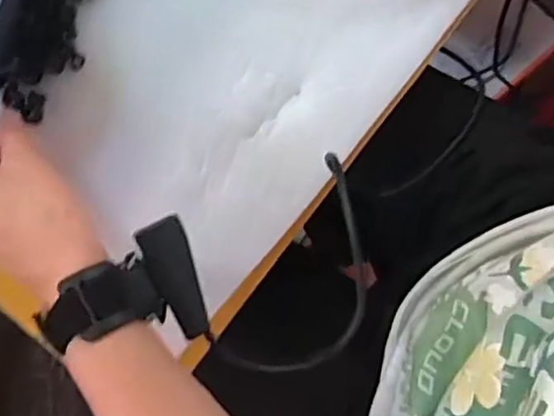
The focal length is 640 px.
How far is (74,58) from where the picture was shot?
475mm

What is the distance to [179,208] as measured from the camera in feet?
1.543

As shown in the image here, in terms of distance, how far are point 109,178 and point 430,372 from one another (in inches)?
10.37

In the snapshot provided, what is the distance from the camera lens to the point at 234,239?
18.56 inches

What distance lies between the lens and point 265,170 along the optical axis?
0.481 m

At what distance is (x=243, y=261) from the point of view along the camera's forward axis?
1.534 ft

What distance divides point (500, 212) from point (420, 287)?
0.086 m

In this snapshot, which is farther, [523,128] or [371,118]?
[523,128]

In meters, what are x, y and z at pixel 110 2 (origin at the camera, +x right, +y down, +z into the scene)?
(-0.130, -0.160, 0.480)

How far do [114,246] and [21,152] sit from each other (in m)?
0.093

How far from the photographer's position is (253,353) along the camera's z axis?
41.0 centimetres

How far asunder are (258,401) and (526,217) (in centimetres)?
24.6

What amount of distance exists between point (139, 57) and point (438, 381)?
314mm

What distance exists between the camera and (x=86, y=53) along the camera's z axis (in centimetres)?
47.7

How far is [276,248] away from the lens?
1.549 ft

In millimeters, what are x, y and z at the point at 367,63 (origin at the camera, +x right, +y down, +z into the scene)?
(69, -112, 488)

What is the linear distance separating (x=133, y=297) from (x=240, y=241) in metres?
0.120

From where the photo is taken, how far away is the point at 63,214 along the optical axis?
376 mm

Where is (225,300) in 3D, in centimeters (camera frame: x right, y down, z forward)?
(-3.7, 6.4, 45.5)

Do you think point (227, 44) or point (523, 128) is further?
point (523, 128)
